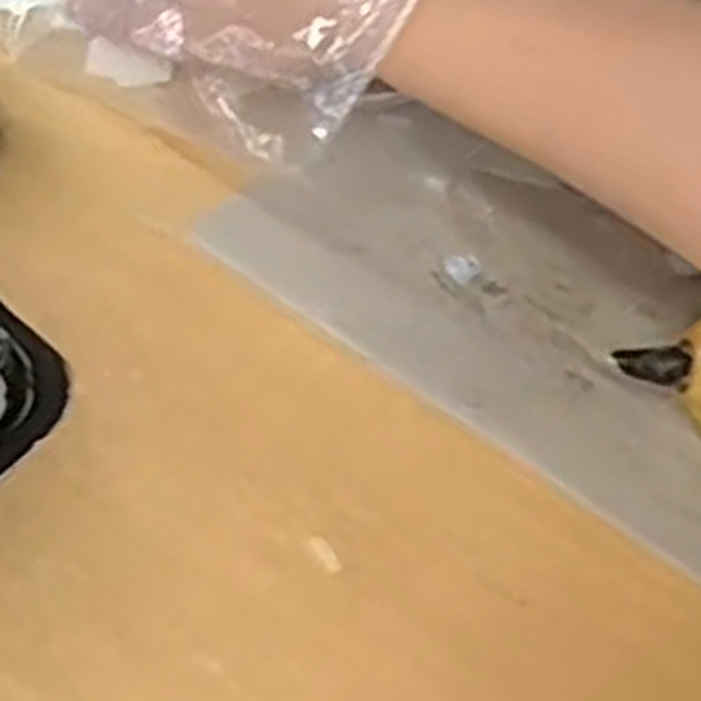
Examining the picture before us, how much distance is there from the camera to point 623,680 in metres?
0.371

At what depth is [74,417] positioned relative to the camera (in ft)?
1.311

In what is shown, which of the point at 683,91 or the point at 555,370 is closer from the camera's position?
the point at 683,91

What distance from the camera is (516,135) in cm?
38.1

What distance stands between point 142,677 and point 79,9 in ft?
0.825

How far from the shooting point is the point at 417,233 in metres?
0.447

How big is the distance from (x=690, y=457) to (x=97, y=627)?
188mm

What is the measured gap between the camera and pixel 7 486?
15.02 inches

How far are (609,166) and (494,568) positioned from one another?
123 millimetres

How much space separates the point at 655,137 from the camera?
1.101 feet

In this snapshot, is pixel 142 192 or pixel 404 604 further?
pixel 142 192

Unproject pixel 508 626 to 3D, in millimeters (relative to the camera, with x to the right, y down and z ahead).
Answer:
(45, 79, 376)

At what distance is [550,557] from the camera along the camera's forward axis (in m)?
0.387

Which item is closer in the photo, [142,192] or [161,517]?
[161,517]

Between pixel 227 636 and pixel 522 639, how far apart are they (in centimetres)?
8.5

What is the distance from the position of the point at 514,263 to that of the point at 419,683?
0.502ft

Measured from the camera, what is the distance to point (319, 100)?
0.396m

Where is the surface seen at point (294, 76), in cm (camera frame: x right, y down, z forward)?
(-1.8, -8.8, 40.1)

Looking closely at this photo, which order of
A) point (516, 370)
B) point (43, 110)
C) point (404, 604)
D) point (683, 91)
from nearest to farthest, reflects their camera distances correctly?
1. point (683, 91)
2. point (404, 604)
3. point (516, 370)
4. point (43, 110)

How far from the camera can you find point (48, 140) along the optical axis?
18.26 inches

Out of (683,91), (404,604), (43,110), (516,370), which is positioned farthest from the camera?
(43,110)

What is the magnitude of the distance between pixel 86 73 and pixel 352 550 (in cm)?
21.9

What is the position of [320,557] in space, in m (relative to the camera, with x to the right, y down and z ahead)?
(-0.009, 0.061, 0.381)
